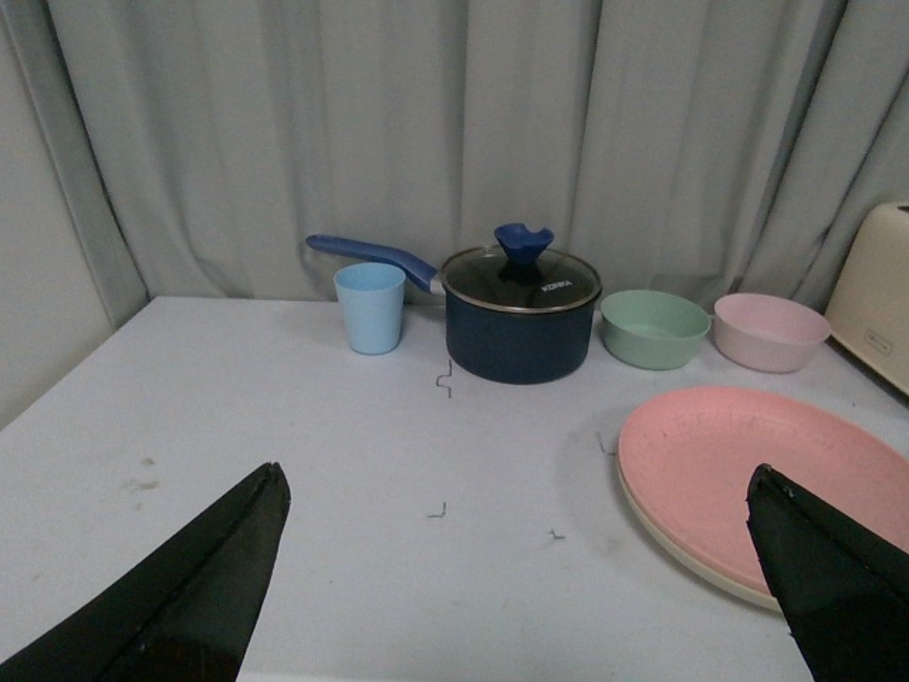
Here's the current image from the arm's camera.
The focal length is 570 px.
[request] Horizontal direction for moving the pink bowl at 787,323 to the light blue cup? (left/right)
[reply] left
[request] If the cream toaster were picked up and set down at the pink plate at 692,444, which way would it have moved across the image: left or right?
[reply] left
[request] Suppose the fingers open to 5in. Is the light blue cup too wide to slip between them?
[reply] no
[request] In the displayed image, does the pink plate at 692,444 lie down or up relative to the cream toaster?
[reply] down
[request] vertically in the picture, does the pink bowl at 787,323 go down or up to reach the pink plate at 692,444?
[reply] down
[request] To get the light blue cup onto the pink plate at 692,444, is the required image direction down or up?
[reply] down
